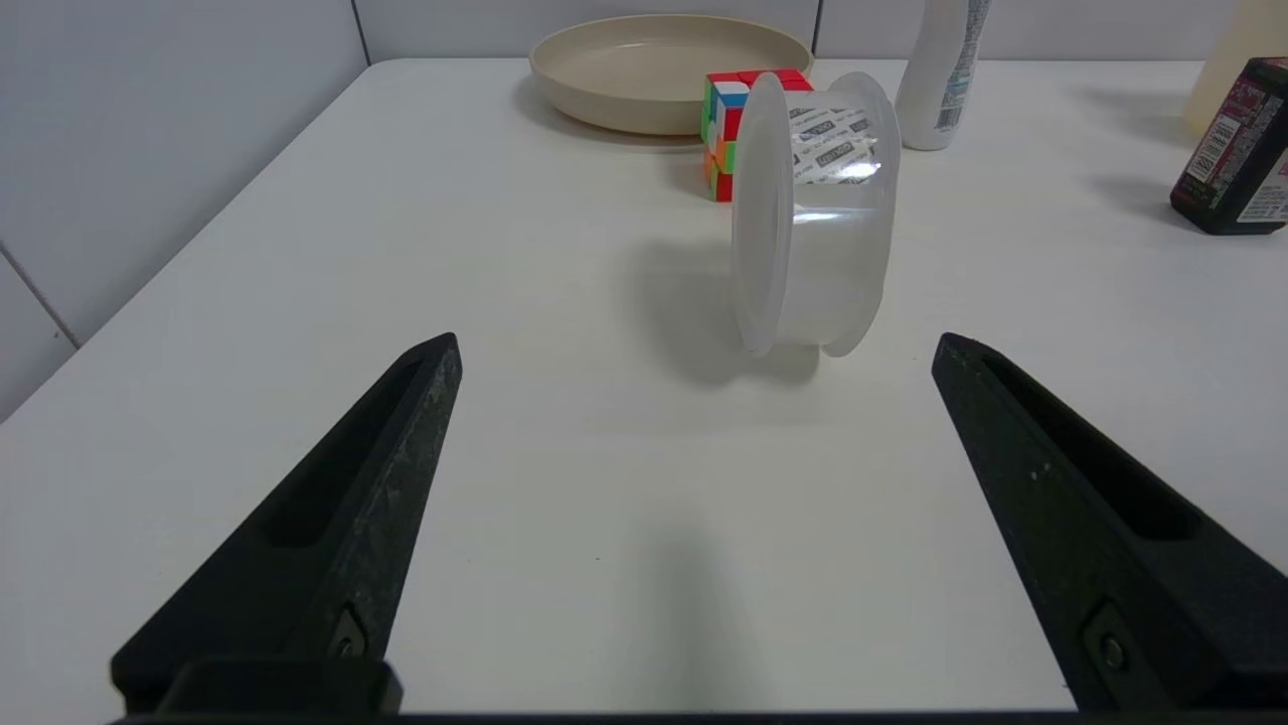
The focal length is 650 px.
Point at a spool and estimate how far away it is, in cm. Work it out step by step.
Pixel: (814, 215)
Edges: (812, 345), (815, 90)
Span in the image = sqrt((815 - 812)**2 + (345 - 90)**2) = 255 px
Real span ~ 9.0 cm
Depth = focal length * real span / span in the image = 650 * 9.0 / 255 = 22.9 cm
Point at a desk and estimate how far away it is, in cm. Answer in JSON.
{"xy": [562, 424], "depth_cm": 25.1}
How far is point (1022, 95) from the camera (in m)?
0.517
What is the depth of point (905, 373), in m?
0.270
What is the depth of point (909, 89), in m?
0.420
